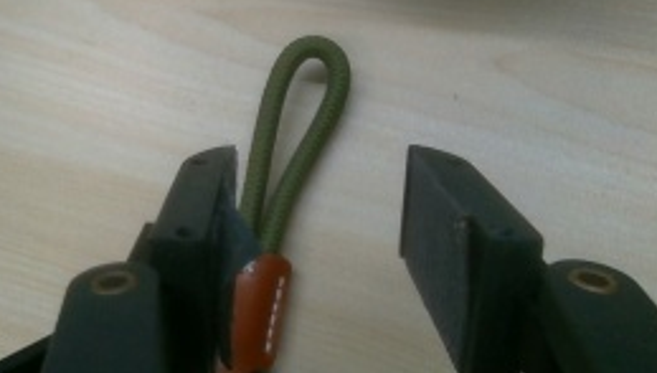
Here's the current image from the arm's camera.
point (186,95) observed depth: 18.3 centimeters
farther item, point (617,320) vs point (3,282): Point (3,282)
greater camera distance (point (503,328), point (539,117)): Point (539,117)
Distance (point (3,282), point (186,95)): 8.9 centimeters
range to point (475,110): 17.2 centimeters
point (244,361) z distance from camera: 15.9 centimeters
